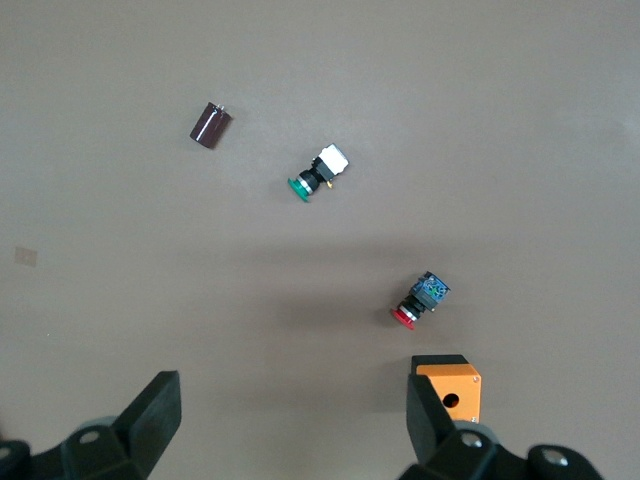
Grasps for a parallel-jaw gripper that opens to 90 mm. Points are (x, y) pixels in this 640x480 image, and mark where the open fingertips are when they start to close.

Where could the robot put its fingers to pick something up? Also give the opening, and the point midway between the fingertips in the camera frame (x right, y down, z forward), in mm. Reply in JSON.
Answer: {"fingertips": [[195, 116], [229, 137]], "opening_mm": 51, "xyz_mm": [-144, -150, 505]}

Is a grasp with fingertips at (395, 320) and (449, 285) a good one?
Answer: Yes

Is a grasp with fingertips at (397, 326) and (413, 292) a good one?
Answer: No

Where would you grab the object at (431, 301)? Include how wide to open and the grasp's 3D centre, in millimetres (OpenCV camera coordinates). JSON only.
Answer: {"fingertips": [[401, 280], [443, 309]], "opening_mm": 74, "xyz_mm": [140, 74, 543]}

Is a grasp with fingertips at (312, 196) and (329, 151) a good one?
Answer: No

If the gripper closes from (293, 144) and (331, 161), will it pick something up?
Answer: No

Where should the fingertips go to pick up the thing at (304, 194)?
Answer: [[305, 157], [335, 192]]

